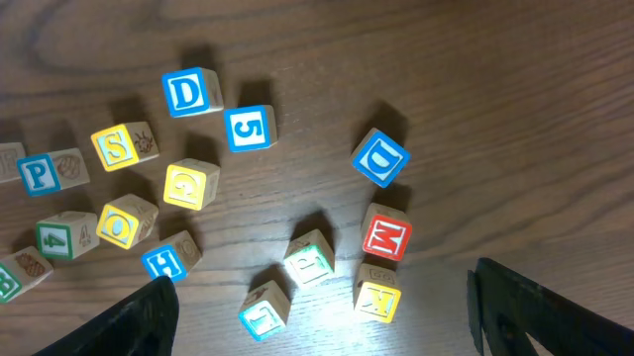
### depth from camera for the spot at pixel 106,33
Approximately 25.0 centimetres.

### How far away from the viewer does the spot at pixel 290,92 sit?
Approximately 24.8 centimetres.

### Report the depth value at the spot at pixel 550,286.
Approximately 26.3 centimetres.

### Tell me if the spot at pixel 326,238 is beyond 10 centimetres from the camera. Return a boolean.
True

### I want to know how far the spot at pixel 332,231 is from the camera.
Approximately 27.0 centimetres.

